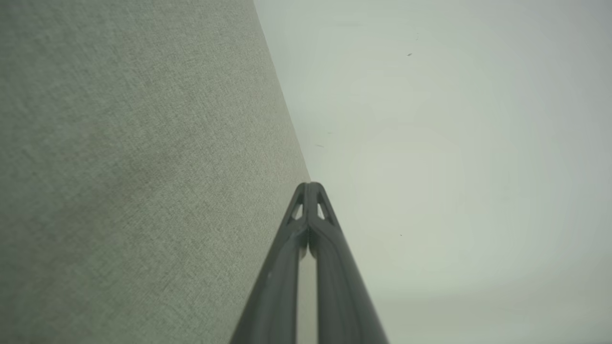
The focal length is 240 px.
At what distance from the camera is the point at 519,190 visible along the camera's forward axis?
1.745 feet

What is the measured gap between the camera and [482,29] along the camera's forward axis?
0.41 m

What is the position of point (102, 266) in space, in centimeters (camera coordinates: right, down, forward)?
(-8.7, 4.4, 9.7)

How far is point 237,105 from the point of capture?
0.20 m

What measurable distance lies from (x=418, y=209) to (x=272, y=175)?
0.55 metres

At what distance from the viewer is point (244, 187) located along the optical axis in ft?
0.65

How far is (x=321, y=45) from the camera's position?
48.5cm

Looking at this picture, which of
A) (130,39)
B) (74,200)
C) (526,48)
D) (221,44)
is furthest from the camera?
(526,48)

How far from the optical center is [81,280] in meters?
0.09

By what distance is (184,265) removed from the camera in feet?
0.45

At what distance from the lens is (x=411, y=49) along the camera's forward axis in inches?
18.11

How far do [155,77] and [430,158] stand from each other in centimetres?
60.4

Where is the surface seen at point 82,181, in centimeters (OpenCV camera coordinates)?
(-9.3, 0.7, 9.5)

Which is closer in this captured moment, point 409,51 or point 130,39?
point 130,39

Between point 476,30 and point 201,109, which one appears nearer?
point 201,109

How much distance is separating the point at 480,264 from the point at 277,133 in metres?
0.74

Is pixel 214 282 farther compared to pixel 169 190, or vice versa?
pixel 214 282

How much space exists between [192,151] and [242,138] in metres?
0.06

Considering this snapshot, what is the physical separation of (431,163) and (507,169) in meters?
0.16

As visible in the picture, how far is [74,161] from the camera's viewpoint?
9.3cm

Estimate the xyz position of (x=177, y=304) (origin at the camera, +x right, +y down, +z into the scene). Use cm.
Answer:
(-7.2, 8.0, 13.0)

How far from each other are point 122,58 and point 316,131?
50.9 centimetres

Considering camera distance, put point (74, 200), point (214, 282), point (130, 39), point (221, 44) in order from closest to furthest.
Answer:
point (74, 200)
point (130, 39)
point (214, 282)
point (221, 44)
